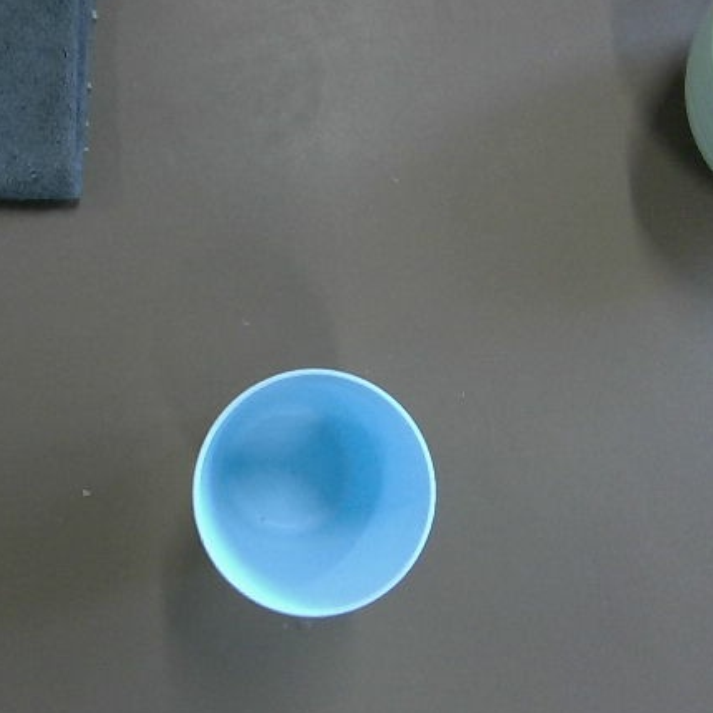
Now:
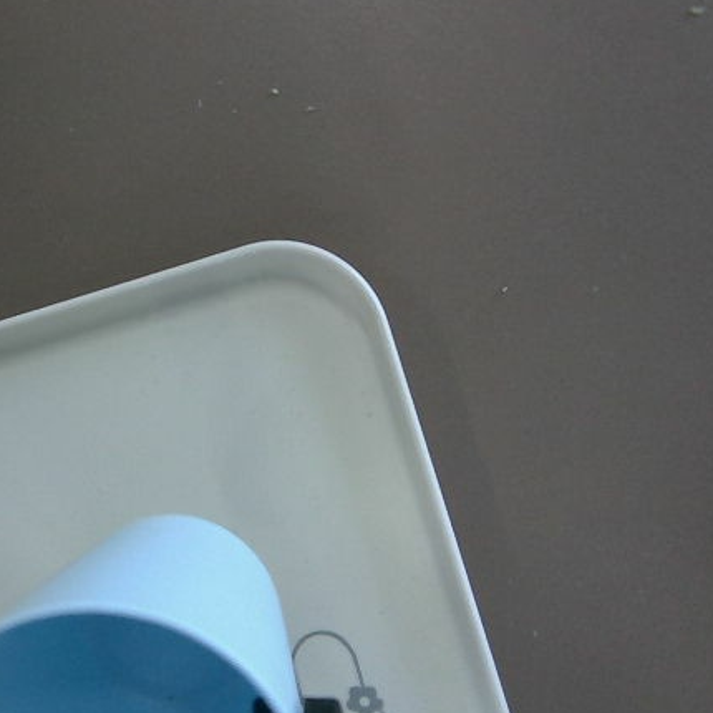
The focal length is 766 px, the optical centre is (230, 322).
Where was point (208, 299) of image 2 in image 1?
out of view
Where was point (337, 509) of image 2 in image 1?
out of view
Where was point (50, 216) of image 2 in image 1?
out of view
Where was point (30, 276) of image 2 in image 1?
out of view
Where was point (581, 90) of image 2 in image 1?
out of view
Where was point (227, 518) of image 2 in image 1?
out of view
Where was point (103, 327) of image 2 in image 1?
out of view
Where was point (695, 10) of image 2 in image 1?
out of view
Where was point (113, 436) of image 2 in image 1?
out of view
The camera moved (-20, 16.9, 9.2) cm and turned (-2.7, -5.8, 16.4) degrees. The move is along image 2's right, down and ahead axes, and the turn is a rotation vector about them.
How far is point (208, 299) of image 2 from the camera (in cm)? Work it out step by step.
Match in image 1: out of view, so can't triangulate
Depth by eye ≈ 24.9 cm
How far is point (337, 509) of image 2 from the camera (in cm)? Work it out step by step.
Match in image 1: out of view, so can't triangulate
Depth by eye ≈ 24.3 cm
